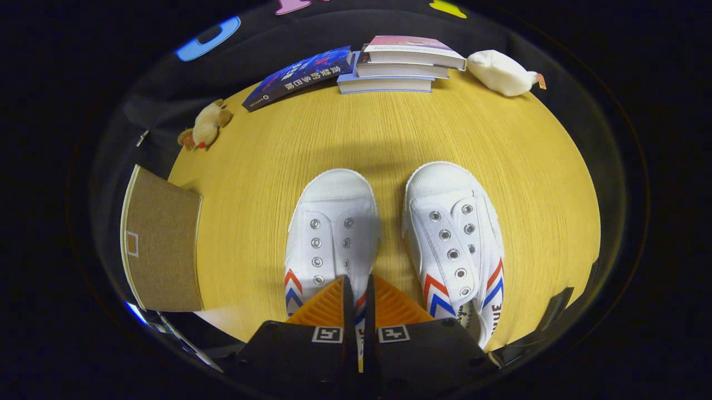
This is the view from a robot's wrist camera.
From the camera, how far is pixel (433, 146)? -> 20.7 cm
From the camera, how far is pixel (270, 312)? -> 17.7 cm
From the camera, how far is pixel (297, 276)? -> 14.0 cm
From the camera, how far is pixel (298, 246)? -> 15.1 cm
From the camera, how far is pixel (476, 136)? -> 20.0 cm
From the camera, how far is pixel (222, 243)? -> 22.3 cm
